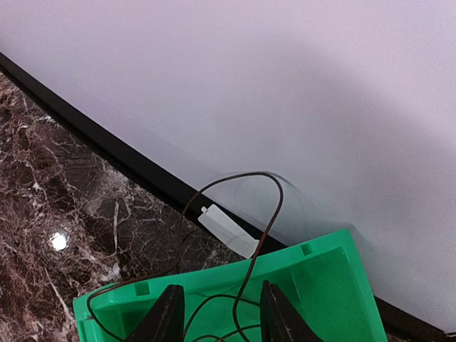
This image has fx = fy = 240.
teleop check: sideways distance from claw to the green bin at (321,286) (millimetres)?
Right 71 millimetres

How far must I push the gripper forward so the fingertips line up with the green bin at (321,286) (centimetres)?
4.0 centimetres

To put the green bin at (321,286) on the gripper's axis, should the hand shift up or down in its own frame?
Down

